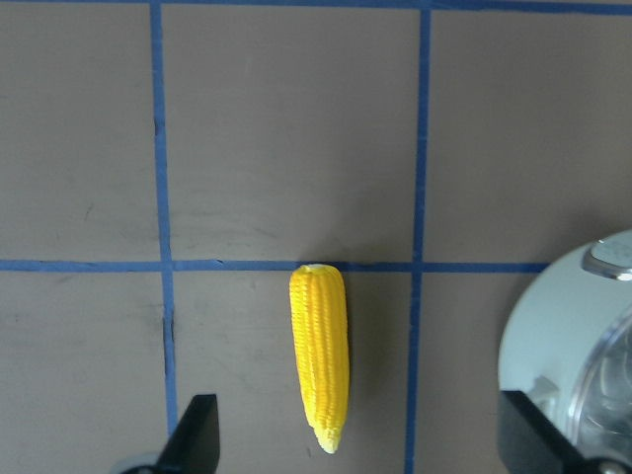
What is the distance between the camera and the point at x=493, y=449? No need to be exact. It's roughly 47 centimetres from the lens.
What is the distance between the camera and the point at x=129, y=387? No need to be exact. It's roughly 45 centimetres from the lens.
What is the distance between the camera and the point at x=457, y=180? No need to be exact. It's roughly 43 centimetres from the lens.
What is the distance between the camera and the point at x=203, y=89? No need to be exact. It's roughly 41 centimetres from the lens.
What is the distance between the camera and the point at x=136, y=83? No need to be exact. It's roughly 41 centimetres from the lens.
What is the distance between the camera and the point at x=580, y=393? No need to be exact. It's roughly 32 centimetres from the lens.
